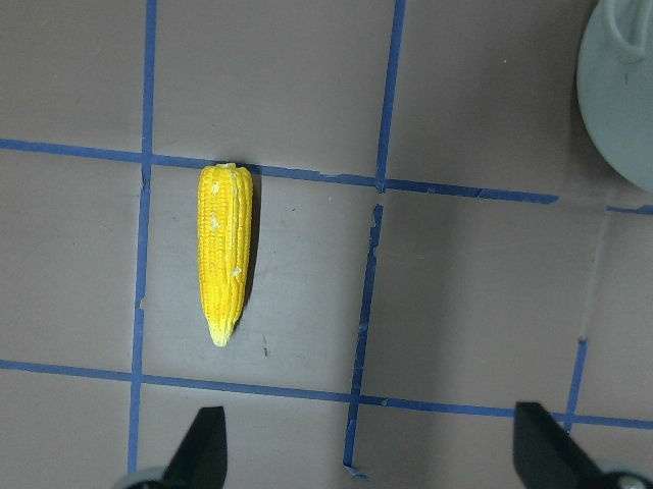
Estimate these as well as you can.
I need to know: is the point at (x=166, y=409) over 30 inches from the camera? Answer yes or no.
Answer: no
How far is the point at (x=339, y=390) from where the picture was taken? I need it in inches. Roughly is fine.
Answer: The image puts the point at (x=339, y=390) at a depth of 20 inches.
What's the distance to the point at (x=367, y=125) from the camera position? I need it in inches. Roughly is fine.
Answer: From the look of it, the point at (x=367, y=125) is 19 inches from the camera.
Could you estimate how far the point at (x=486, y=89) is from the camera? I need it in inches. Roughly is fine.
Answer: Along the camera's viewing axis, the point at (x=486, y=89) is 18 inches out.
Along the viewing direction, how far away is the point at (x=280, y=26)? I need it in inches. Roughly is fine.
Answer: In camera coordinates, the point at (x=280, y=26) has a depth of 18 inches.
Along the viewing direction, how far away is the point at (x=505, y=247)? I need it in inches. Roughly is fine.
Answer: The camera is separated from the point at (x=505, y=247) by 19 inches.
